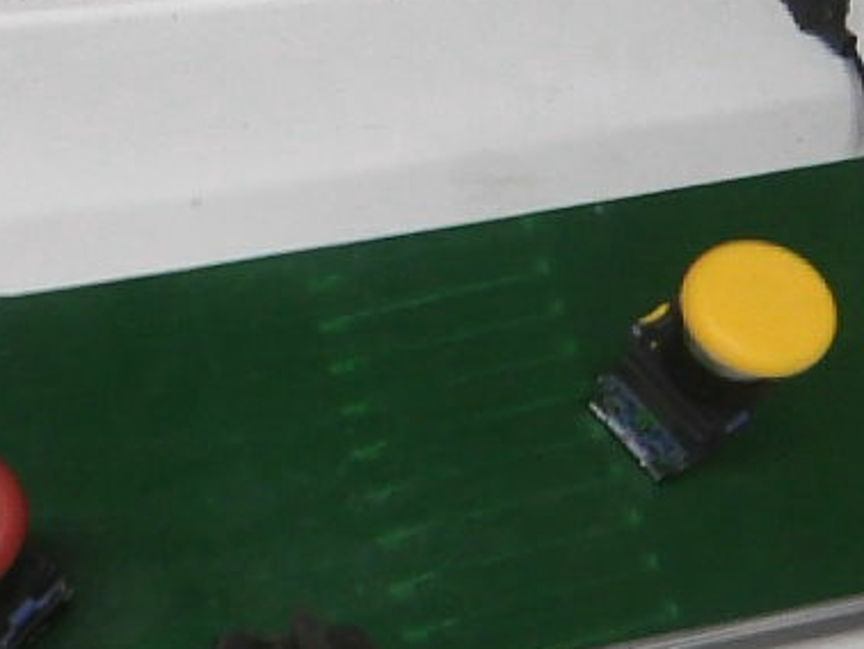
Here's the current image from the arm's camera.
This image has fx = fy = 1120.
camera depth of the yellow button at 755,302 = 28.7 cm
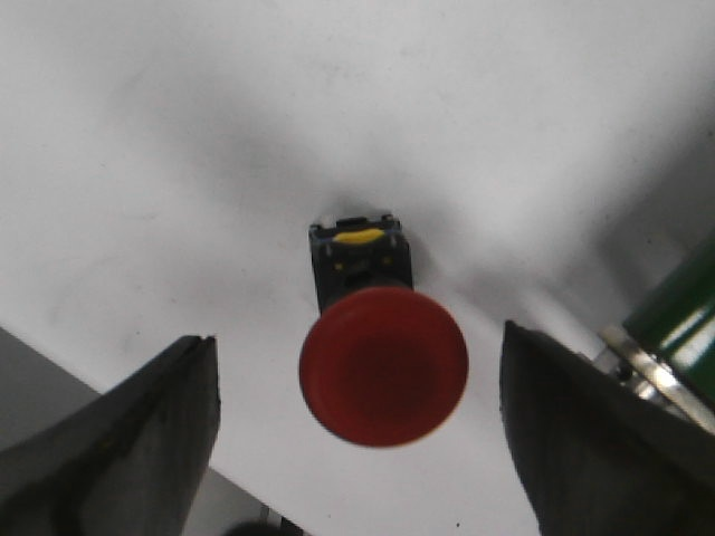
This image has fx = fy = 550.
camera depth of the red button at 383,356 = 12.2 cm
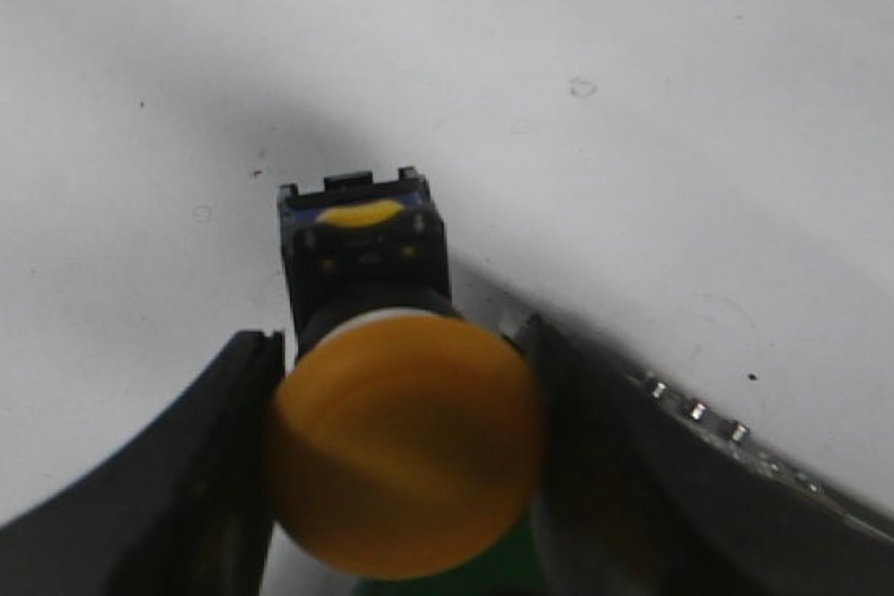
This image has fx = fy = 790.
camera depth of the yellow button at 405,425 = 9.6 cm
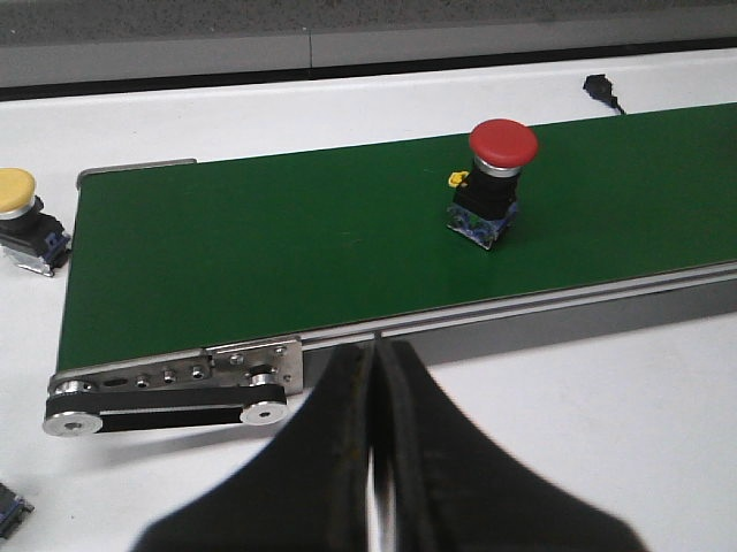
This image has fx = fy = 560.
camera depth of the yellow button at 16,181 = 37.3 cm
